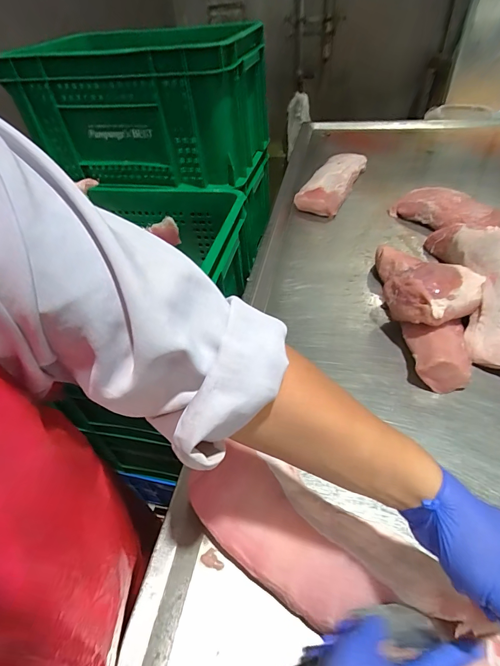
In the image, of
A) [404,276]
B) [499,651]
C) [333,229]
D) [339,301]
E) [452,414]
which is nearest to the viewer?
[499,651]

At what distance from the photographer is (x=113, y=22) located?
1091 mm

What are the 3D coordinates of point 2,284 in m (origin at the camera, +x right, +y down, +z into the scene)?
(-0.134, -0.026, 0.195)

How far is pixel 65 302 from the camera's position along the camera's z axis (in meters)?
0.21

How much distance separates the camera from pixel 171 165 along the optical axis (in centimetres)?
76.9

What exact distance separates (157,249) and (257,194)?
2.576 feet

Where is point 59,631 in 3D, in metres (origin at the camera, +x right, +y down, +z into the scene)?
(-0.132, 0.208, 0.248)

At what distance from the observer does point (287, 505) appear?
427 mm

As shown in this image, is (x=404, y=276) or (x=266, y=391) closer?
(x=266, y=391)

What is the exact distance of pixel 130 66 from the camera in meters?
0.66

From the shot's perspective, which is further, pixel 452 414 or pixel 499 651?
pixel 452 414

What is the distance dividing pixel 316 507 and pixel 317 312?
417 mm

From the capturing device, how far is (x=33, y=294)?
0.666 ft

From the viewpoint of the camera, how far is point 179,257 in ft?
0.86

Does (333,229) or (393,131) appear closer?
(333,229)

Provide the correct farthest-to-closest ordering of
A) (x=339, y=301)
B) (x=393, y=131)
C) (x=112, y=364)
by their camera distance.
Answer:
(x=393, y=131), (x=339, y=301), (x=112, y=364)

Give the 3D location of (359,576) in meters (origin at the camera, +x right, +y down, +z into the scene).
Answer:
(0.113, 0.251, 0.369)

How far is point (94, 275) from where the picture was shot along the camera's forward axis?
21.7 centimetres

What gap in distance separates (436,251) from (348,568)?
2.443 ft

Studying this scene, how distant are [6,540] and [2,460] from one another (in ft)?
0.15

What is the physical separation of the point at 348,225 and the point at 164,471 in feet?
2.95

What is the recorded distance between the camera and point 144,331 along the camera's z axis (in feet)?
0.74

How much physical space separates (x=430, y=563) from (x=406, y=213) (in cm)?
89.7
